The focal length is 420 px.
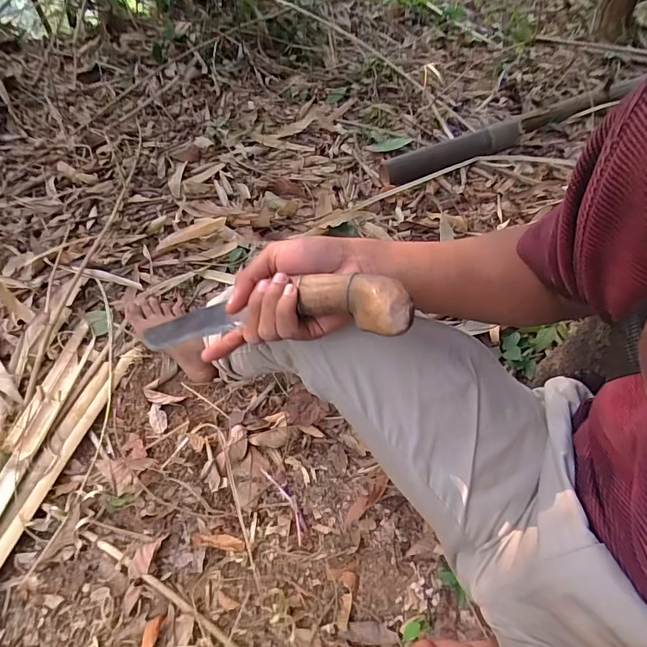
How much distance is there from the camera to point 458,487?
16.41 inches

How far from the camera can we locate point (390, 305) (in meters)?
0.280

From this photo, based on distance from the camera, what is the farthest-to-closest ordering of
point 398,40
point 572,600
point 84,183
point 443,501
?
1. point 398,40
2. point 84,183
3. point 443,501
4. point 572,600

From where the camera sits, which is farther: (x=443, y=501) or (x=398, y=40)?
(x=398, y=40)

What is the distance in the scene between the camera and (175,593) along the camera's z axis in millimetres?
542

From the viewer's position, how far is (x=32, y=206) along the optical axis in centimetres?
109.5

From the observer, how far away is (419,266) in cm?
36.8

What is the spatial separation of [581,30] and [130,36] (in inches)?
72.74

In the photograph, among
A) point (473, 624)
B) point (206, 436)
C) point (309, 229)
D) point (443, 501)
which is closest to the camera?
point (443, 501)

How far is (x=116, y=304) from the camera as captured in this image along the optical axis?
34.30 inches

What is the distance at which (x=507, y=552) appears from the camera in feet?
1.317

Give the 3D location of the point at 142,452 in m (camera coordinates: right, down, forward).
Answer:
(-0.287, 0.204, 0.668)

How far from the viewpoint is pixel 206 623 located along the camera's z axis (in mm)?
517

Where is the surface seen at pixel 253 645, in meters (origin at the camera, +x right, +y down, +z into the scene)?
(-0.085, 0.389, 0.509)

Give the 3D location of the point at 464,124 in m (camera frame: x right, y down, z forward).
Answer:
(0.441, -0.623, 1.319)

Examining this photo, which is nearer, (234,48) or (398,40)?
(234,48)

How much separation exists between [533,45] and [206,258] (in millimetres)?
1693

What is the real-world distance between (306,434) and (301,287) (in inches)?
16.05

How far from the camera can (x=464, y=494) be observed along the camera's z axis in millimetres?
416

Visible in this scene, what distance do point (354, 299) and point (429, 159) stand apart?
0.986 m

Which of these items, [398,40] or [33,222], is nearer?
[33,222]

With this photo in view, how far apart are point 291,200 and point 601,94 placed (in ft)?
3.614

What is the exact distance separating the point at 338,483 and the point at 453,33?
1957 millimetres
